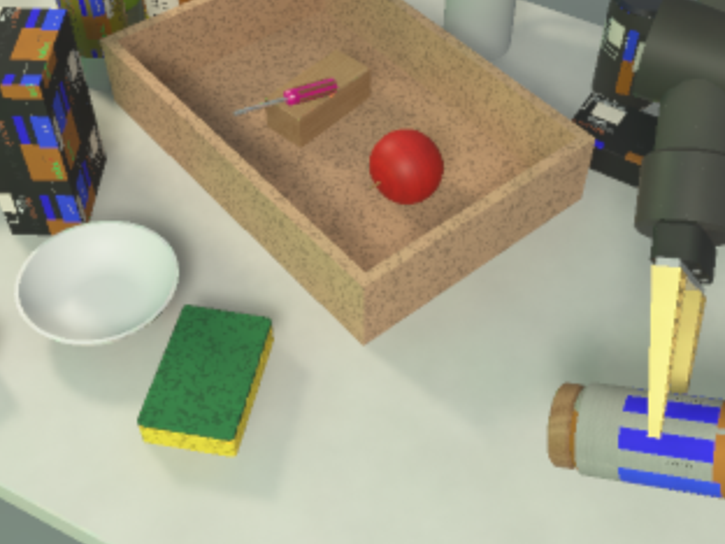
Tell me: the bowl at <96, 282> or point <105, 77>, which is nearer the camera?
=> bowl at <96, 282>
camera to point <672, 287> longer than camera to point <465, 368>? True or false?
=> False
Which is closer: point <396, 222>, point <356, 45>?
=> point <396, 222>
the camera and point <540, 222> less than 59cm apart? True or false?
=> False
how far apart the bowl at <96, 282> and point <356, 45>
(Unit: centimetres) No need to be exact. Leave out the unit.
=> 38
